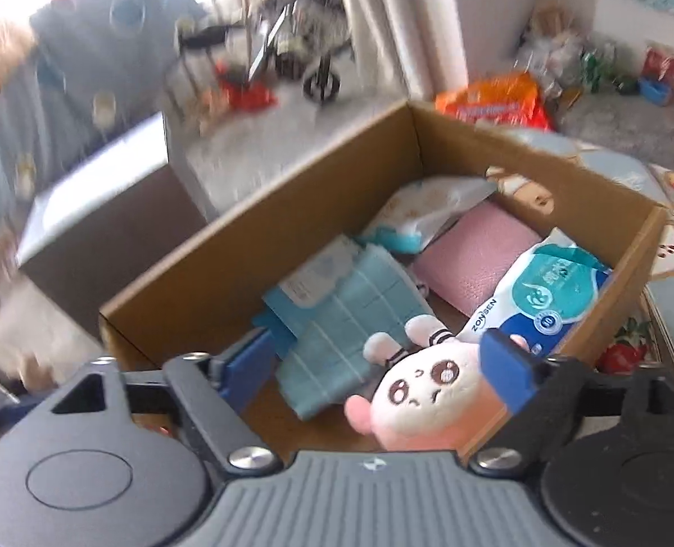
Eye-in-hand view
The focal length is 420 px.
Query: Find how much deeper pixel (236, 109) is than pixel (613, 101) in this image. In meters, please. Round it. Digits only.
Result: 0.8
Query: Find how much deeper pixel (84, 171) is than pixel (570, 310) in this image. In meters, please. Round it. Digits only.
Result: 0.9
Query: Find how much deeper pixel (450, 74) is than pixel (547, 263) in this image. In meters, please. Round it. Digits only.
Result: 1.1
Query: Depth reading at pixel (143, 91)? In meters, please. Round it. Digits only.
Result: 2.0
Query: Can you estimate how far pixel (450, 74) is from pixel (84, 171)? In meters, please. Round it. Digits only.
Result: 1.4
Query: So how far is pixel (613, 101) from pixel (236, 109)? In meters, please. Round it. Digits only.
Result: 1.8
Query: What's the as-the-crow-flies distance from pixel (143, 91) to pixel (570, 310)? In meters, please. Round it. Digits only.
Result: 2.4
